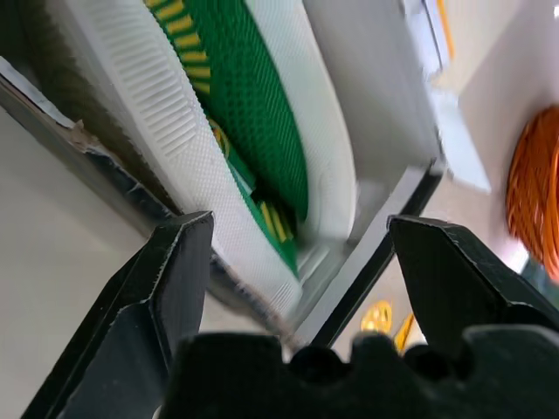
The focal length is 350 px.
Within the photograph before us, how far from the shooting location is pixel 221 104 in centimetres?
11.7

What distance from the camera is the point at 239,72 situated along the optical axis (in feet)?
0.358

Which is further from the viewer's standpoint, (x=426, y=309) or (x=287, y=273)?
(x=287, y=273)

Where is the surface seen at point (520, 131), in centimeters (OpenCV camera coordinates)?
(25.8, -8.3, 36.0)

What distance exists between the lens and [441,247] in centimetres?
7.5

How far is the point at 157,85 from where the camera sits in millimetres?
85

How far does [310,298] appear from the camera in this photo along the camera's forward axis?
0.452 feet

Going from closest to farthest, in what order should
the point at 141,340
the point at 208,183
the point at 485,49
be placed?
the point at 141,340 → the point at 208,183 → the point at 485,49

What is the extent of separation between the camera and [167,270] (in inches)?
2.56

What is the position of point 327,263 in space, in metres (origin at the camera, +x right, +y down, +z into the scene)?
(0.022, 0.022, 0.144)

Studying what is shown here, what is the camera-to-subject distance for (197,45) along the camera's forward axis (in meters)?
0.105

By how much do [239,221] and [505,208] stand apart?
351 millimetres

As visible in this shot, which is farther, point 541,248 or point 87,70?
point 541,248

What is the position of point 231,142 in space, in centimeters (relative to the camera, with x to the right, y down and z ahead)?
(-1.6, -2.4, 12.5)

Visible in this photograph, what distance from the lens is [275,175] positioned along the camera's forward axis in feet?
0.429

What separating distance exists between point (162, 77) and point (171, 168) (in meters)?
0.023

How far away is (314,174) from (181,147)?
56mm

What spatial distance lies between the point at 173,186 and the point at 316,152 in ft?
0.184

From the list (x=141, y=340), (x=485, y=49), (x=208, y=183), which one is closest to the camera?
(x=141, y=340)

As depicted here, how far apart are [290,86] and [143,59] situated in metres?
0.049

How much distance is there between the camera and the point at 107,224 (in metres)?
0.113

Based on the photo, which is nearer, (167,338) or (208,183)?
(167,338)

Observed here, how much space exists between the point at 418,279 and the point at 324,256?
0.060 m
